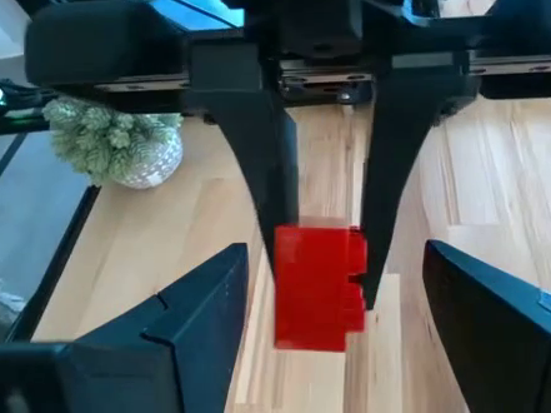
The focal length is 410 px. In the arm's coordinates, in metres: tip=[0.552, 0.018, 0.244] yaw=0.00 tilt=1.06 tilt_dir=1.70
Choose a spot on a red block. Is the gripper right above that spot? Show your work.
Red block: at (319, 280)
Spot straight below the gripper: (340, 261)
Error right in the image ≈ -0.007 m
Error up in the image ≈ -0.003 m
Image right, in the arm's axes = (cos(yaw), sin(yaw)) = (cos(0.00), sin(0.00)) = (1.000, 0.000)
Image up, in the arm's axes = (-sin(yaw), cos(yaw)) = (0.000, 1.000)
Move = error right * image right + error up * image up = -0.007 * (1.000, 0.000) + (-0.003) * (0.000, 1.000) = (-0.007, -0.003) m
Target = tip + move = (0.552, 0.018) + (-0.007, -0.003) = (0.545, 0.015) m
Distance to move = sqrt((-0.007)^2 + (-0.003)^2) = 0.008 m
Lined up (within 0.02 m)? 0.008 < 0.02, so yes
